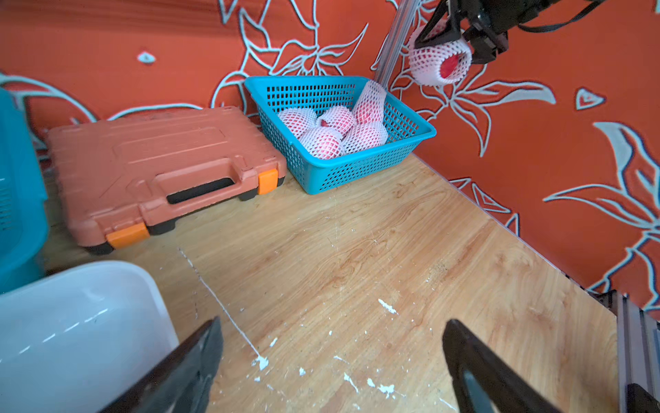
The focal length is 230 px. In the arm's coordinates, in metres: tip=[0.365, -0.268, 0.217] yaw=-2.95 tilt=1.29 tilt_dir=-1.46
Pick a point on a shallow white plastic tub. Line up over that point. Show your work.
Shallow white plastic tub: at (88, 333)
Where the gripper would land: (283, 407)
Error right in the image ≈ -0.195 m
Error up in the image ≈ 0.046 m
Image right, in the arm's axes = (cos(yaw), sin(yaw)) = (cos(-2.95), sin(-2.95)) = (-0.982, -0.190)
Image up, in the arm's axes = (-sin(yaw), cos(yaw)) = (0.190, -0.982)
Move = error right · image right + error up · image up = -0.195 · (-0.982, -0.190) + 0.046 · (0.190, -0.982) = (0.200, -0.008) m
Goal = tip + move = (0.365, -0.268) + (0.200, -0.008) = (0.565, -0.276) m
Distance to move = √(0.200² + (-0.008)²) = 0.200 m
Already lined up (within 0.02 m)? 0.200 ≥ 0.02, so no
